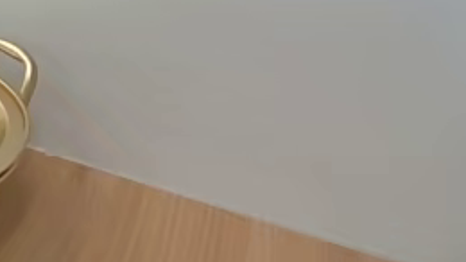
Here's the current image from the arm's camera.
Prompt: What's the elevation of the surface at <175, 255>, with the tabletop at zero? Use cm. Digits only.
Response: 0.0

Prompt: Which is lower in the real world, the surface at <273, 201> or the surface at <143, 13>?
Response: surface at <273, 201>

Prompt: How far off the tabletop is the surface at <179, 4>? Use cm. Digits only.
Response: 13.9

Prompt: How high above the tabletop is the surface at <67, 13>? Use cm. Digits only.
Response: 11.0

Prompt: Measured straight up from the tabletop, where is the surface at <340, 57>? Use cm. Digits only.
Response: 13.5

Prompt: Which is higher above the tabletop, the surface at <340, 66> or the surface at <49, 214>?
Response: surface at <340, 66>

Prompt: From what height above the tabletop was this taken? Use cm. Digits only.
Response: 29.1

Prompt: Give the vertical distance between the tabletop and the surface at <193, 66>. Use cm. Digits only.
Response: 9.9

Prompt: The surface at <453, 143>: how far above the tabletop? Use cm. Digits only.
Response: 10.1

